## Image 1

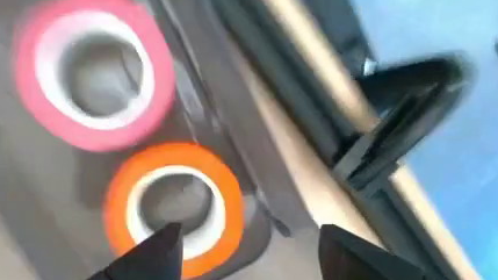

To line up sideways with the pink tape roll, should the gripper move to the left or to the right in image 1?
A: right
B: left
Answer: B
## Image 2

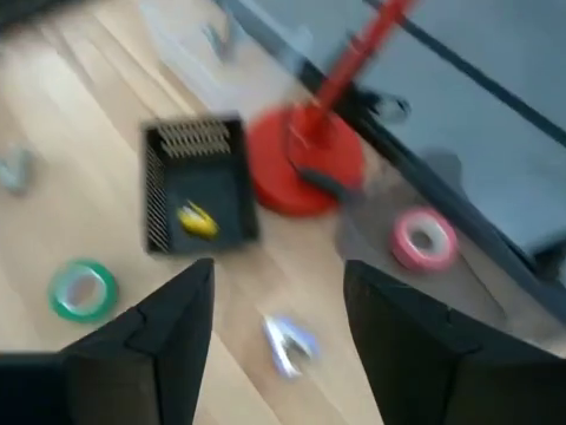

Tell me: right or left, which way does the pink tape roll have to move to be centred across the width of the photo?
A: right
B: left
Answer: B
